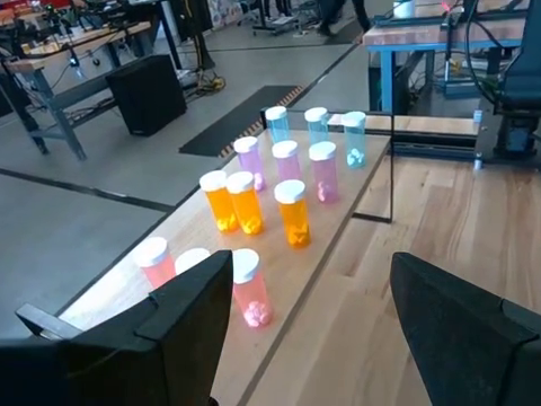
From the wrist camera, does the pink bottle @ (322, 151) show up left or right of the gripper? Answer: Aligning the TCP with the pink bottle @ (322, 151) requires a shift to the right.
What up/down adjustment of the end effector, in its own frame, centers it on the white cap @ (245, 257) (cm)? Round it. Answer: The up/down offset of the white cap @ (245, 257) from the tool axis, in the tool frame, is 6 cm down.
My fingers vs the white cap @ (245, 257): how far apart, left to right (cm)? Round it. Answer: I need to move sideways to line up with the white cap @ (245, 257), and the move is 4 cm to the left.
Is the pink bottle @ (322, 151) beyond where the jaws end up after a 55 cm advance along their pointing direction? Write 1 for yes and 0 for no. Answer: 0
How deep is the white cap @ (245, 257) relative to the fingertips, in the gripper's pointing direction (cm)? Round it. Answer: The axial distance from the jaws to the white cap @ (245, 257) is 13 cm.
